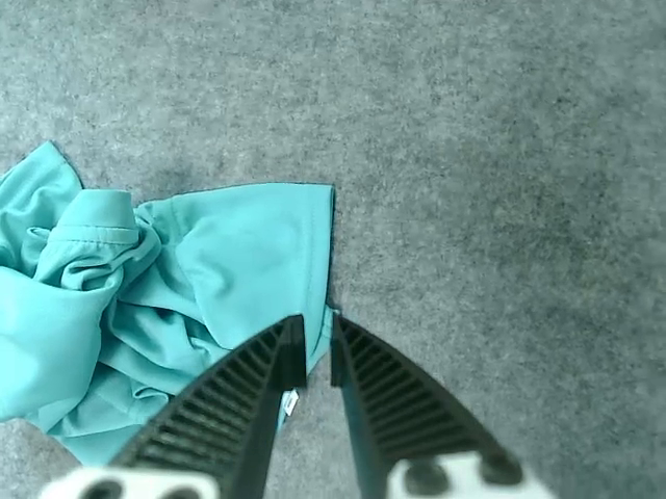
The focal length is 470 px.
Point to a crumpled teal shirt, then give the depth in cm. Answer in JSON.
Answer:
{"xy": [156, 301], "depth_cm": 26.4}

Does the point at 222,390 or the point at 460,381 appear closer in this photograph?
the point at 222,390

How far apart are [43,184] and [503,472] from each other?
1.041ft

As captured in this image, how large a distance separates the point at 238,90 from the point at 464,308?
7.58 inches

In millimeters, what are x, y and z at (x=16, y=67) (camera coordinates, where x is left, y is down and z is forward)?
(210, -122, 312)

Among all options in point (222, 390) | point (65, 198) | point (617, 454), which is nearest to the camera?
point (222, 390)

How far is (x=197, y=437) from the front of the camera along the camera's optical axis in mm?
89

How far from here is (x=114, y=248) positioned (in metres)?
0.237

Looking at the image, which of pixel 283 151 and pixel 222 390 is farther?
pixel 283 151

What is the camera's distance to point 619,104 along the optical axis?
27.3 cm

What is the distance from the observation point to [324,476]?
27.9 centimetres

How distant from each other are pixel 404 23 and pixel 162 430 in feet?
0.895

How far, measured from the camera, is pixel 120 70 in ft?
0.999

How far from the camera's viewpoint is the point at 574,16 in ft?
0.912

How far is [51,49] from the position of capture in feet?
1.017

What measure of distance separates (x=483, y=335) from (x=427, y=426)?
20.5 cm

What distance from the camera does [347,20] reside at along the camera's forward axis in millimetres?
291

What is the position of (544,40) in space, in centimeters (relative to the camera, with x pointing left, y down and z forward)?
(-12.6, -12.4, 27.9)
